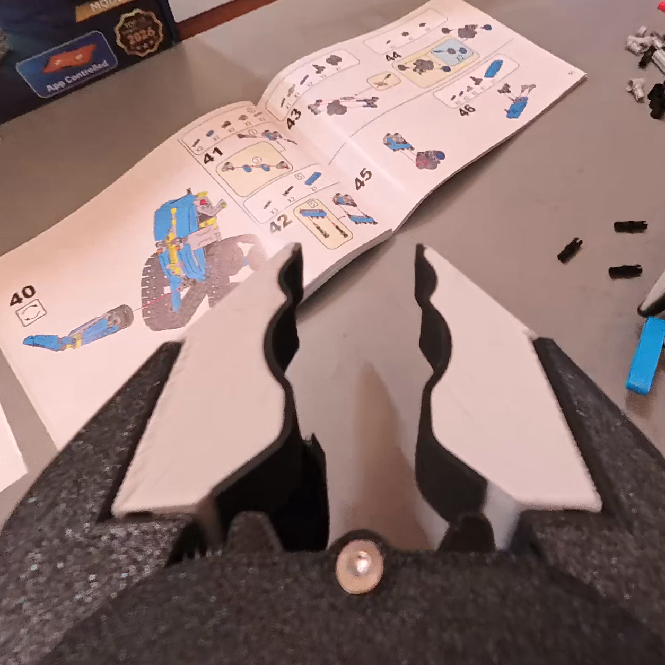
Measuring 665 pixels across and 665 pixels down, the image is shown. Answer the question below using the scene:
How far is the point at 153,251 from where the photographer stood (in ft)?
0.745

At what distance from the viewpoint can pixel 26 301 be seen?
22.8 cm

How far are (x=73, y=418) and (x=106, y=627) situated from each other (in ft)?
0.593

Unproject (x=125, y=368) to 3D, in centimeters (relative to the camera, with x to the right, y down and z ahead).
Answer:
(-9.7, 1.5, 21.2)

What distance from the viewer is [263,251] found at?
0.215 m

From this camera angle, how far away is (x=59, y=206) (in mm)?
249

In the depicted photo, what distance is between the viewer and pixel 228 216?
0.223 metres

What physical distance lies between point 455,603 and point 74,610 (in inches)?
1.77

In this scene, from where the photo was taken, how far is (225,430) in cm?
7.7

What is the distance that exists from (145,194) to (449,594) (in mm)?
243

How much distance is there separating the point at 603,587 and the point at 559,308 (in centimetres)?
18.1

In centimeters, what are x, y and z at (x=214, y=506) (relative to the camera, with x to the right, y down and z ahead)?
(-1.7, 2.5, 6.7)

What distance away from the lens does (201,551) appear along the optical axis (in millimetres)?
68

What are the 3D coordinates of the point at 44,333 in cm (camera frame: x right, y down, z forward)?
(-13.9, -0.2, 22.1)

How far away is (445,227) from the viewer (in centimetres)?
22.9

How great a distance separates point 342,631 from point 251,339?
58 mm

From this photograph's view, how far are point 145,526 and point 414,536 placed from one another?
5.68 inches

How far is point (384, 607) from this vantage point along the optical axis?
0.169ft
